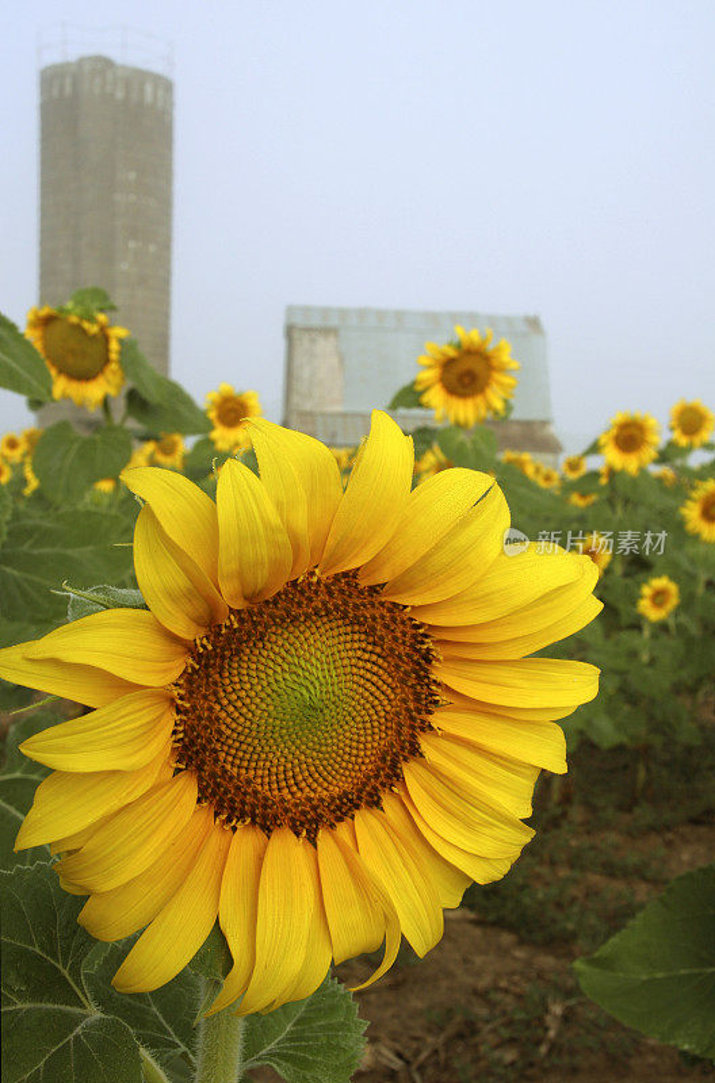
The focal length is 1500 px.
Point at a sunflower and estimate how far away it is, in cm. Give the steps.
Pixel: (79, 354)
Opposite edges: (38, 309), (114, 394)
Apparent size = √((114 - 38)² + (394 - 309)²) = 114 px
True size ≈ 23.5 cm
Depth = focal length × true size / apparent size = 1500 × 23.5 / 114 = 309.2 cm
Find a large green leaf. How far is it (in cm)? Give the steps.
Pixel: (77, 459)
Opposite edges: (37, 475), (130, 440)
Apparent size = √((130 - 37)² + (475 - 440)²) = 99 px
True size ≈ 19.7 cm
Depth = focal length × true size / apparent size = 1500 × 19.7 / 99 = 298.5 cm
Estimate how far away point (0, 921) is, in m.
1.467
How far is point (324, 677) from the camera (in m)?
1.503
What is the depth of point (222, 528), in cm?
142.9
